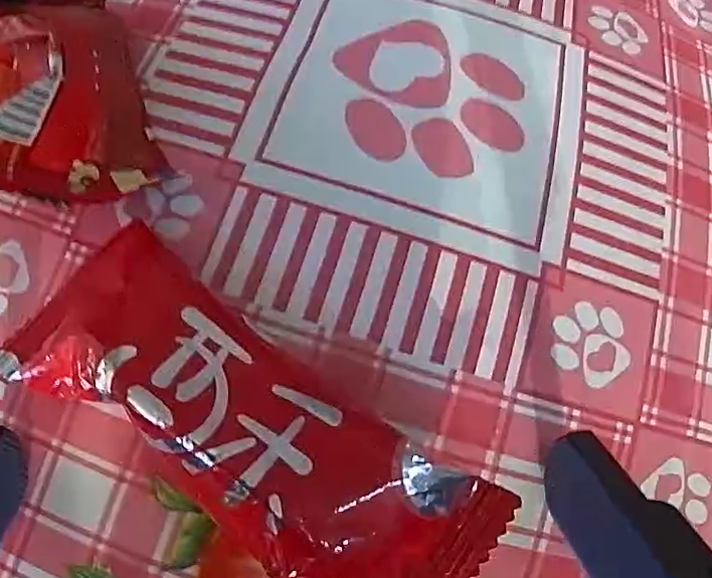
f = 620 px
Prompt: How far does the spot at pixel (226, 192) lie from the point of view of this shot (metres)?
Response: Its depth is about 0.126 m.

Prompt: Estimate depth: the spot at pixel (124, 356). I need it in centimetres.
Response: 9.5 cm or so.

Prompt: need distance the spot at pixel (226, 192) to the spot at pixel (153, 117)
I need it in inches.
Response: The distance is about 1.0 in.

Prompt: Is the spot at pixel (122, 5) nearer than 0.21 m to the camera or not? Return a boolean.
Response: true

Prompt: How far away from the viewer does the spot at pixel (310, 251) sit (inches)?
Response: Somewhere near 4.9 in.

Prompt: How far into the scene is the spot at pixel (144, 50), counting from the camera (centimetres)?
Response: The depth is 13.5 cm.

